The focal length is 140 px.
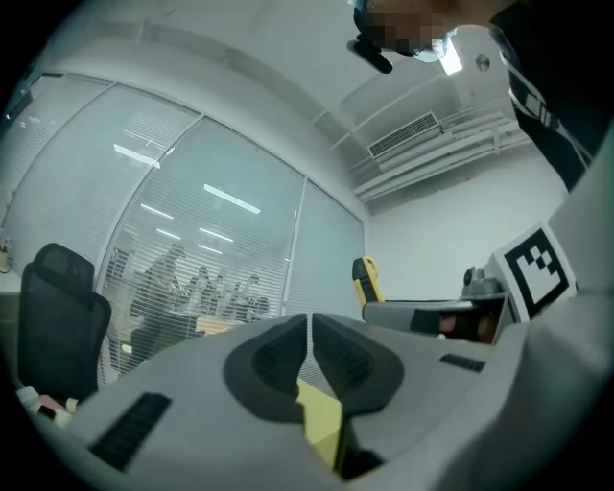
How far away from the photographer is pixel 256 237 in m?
0.916

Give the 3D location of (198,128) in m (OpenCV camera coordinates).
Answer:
(-0.804, -0.853, 0.728)

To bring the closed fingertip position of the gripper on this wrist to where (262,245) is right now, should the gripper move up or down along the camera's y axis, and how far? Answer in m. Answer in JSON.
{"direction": "up", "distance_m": 0.051}

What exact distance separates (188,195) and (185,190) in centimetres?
3.6

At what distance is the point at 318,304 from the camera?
3.686ft

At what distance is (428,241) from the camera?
141.0 centimetres

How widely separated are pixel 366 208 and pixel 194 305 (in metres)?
2.281

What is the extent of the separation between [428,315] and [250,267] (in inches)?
34.97

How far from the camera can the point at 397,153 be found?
1.451 metres

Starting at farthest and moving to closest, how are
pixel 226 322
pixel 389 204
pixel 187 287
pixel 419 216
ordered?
1. pixel 389 204
2. pixel 419 216
3. pixel 226 322
4. pixel 187 287

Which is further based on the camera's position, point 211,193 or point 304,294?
point 304,294

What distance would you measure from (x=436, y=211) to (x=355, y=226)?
108.7cm

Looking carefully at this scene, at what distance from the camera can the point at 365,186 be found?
188.1 centimetres

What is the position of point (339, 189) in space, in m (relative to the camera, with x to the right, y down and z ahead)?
(0.383, -0.689, 1.715)

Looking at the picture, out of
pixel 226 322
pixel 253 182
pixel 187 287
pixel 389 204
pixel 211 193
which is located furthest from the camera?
pixel 389 204

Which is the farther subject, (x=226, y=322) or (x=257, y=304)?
(x=257, y=304)

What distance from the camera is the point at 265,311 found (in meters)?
0.842

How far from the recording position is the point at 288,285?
979 millimetres

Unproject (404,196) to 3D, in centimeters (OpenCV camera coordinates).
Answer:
(142.5, -72.2, 186.3)

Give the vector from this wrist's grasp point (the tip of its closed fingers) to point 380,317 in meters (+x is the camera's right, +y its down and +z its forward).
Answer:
(0.059, 0.015, 0.008)

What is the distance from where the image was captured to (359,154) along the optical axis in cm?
202.3

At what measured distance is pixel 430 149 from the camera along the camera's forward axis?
3.928 feet

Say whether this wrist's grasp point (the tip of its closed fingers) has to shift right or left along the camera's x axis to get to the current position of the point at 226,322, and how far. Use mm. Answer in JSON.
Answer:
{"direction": "left", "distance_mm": 460}

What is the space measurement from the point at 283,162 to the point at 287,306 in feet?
3.952

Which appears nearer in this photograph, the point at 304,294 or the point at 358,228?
the point at 304,294

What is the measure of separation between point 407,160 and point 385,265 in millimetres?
1337

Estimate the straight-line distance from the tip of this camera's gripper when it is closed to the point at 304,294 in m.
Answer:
0.998
